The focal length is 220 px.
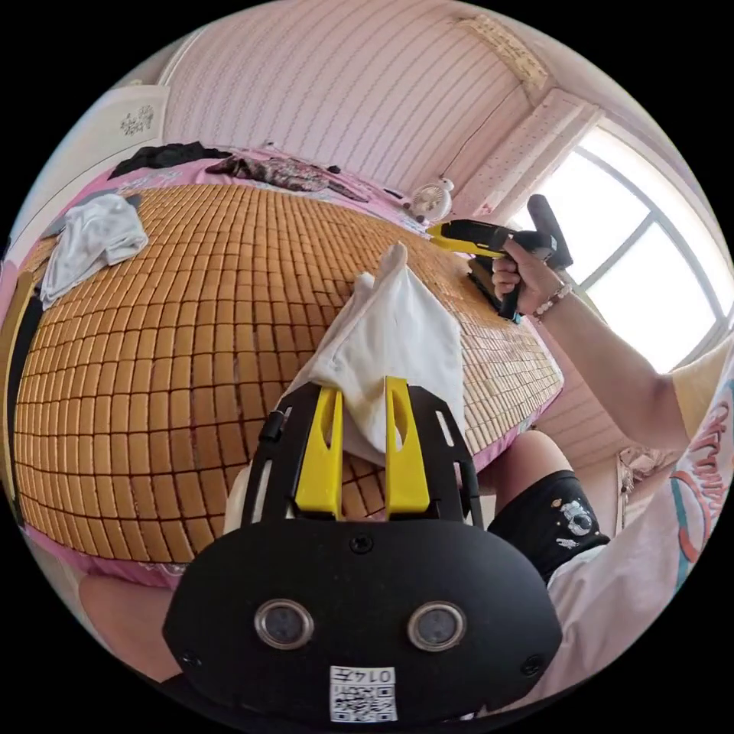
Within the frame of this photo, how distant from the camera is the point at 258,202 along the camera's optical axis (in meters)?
0.414

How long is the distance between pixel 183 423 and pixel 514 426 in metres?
0.544

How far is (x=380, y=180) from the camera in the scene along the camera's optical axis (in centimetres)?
139.3

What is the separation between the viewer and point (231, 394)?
185mm

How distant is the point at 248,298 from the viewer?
0.821 feet

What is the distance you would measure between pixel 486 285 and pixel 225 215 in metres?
0.875

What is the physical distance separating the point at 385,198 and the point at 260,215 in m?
0.990

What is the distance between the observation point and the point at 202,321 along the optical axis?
0.665ft

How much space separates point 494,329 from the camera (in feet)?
2.007

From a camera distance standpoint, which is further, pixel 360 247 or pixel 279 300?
pixel 360 247

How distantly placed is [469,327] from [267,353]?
0.478m

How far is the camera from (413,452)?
77mm

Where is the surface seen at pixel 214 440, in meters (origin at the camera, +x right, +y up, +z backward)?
(-0.139, -0.060, -0.156)

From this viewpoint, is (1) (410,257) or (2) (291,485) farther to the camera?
(1) (410,257)

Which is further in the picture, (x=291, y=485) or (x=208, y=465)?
(x=208, y=465)

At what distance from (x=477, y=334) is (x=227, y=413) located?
0.555 metres

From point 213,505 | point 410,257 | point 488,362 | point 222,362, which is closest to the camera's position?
point 213,505

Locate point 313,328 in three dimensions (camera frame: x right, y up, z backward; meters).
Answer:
(-0.076, 0.058, -0.274)

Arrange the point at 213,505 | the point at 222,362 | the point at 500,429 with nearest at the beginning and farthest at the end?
the point at 213,505, the point at 222,362, the point at 500,429

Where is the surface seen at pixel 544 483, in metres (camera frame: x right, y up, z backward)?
(0.304, -0.194, -0.274)

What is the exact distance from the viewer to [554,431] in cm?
129.3

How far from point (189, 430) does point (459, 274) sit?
2.951 ft

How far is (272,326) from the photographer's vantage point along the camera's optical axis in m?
0.249
